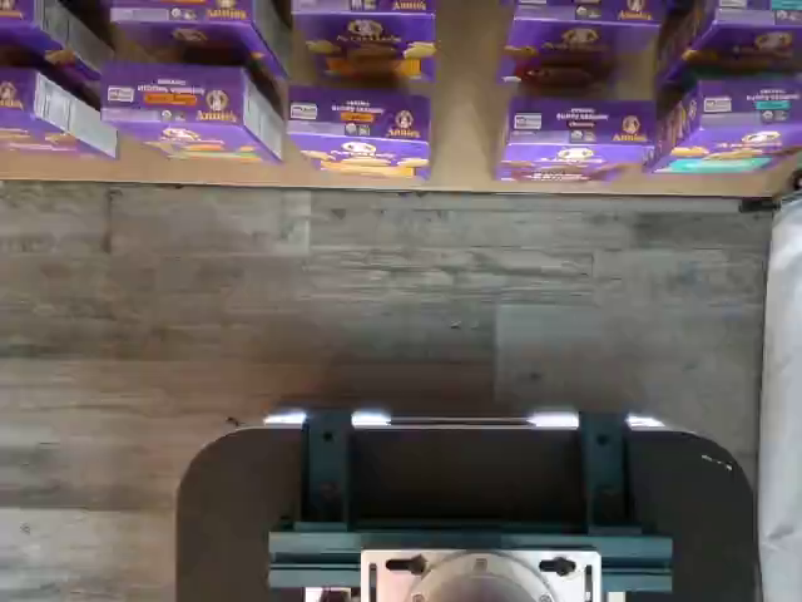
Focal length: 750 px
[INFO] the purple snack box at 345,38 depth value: 82.3 centimeters
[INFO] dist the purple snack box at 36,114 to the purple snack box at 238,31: 22.5 centimeters
